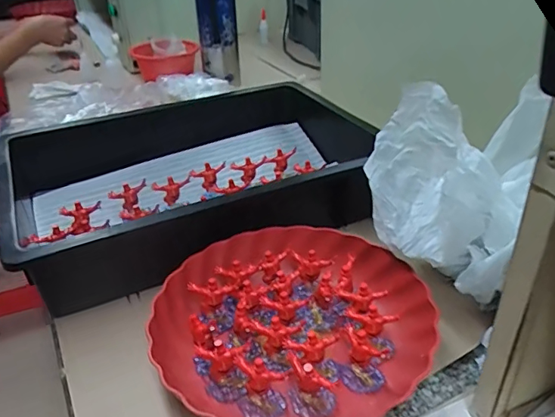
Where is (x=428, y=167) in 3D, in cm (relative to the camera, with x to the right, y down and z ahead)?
(14.8, -4.0, 48.5)

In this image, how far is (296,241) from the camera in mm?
535

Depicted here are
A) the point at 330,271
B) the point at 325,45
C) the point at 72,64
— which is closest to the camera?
the point at 330,271

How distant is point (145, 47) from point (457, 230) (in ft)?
2.640

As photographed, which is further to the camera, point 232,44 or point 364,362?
point 232,44

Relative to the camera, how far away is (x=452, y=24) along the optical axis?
38.33 inches

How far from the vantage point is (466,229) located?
41.0 cm

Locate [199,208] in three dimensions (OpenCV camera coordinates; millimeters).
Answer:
(-77, 0, 495)

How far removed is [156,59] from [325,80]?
1.065 feet

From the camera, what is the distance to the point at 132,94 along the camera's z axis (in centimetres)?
88.2

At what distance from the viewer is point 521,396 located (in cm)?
37.0

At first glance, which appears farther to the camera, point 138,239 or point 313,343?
point 138,239

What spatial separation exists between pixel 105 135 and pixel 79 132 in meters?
0.039

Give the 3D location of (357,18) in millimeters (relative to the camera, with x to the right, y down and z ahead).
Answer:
(142, -339, 887)

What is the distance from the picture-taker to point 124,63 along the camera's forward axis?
42.29 inches

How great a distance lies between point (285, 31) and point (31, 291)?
1.019 meters

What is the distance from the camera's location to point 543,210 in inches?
10.91

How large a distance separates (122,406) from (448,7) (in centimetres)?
88.2

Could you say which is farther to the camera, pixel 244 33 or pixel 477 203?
pixel 244 33

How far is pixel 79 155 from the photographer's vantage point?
0.779 meters

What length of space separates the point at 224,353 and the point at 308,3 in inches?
34.77

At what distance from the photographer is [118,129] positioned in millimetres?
729

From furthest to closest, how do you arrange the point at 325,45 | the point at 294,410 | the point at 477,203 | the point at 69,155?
the point at 325,45 > the point at 69,155 > the point at 477,203 > the point at 294,410
